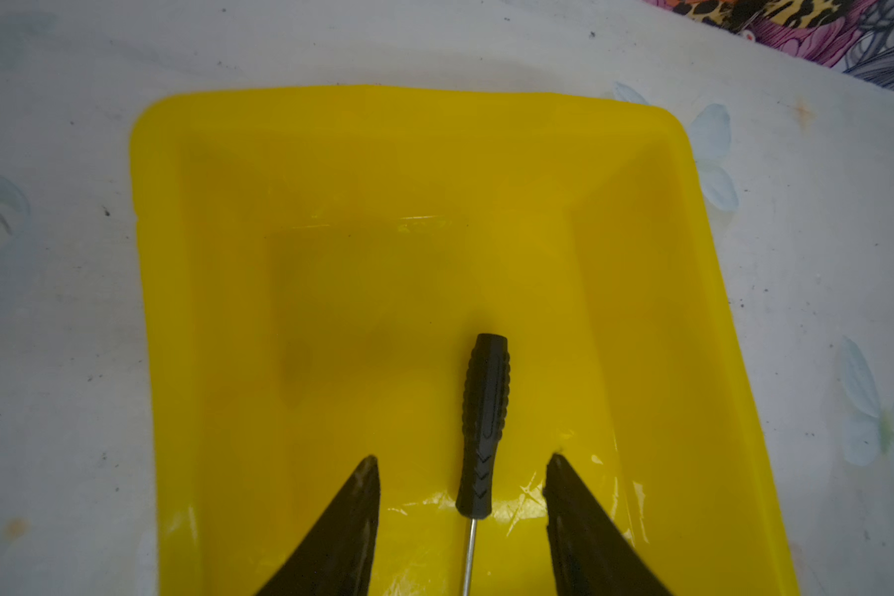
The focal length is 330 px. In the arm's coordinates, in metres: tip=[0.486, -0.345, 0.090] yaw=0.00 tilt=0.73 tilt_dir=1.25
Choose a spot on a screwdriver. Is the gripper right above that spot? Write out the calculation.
Screwdriver: pixel (488, 369)
Where the gripper would land: (423, 436)
Gap right in the picture ≈ 0.027 m
Gap up in the picture ≈ 0.029 m
Picture right, in the arm's axes = (cos(yaw), sin(yaw)) = (cos(0.00), sin(0.00)) = (1.000, 0.000)
Picture up, in the arm's axes = (-sin(yaw), cos(yaw)) = (0.000, 1.000)
Move = gap right × picture right + gap up × picture up = 0.027 × (1.000, 0.000) + 0.029 × (0.000, 1.000) = (0.027, 0.029) m
Target = tip + move = (0.486, -0.345) + (0.027, 0.029) = (0.513, -0.316) m
Length of the move = √(0.027² + 0.029²) = 0.040 m
Lined up (within 0.02 m)? 0.040 ≥ 0.02, so no
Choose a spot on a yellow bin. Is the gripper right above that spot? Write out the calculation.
Yellow bin: pixel (362, 226)
Where the gripper would land: (423, 436)
Gap right in the picture ≈ -0.032 m
Gap up in the picture ≈ 0.093 m
Picture right, in the arm's axes = (cos(yaw), sin(yaw)) = (cos(0.00), sin(0.00)) = (1.000, 0.000)
Picture up, in the arm's axes = (-sin(yaw), cos(yaw)) = (0.000, 1.000)
Move = gap right × picture right + gap up × picture up = -0.032 × (1.000, 0.000) + 0.093 × (0.000, 1.000) = (-0.032, 0.093) m
Target = tip + move = (0.486, -0.345) + (-0.032, 0.093) = (0.454, -0.252) m
Length of the move = √((-0.032)² + 0.093²) = 0.098 m
Lined up (within 0.02 m)? 0.098 ≥ 0.02, so no
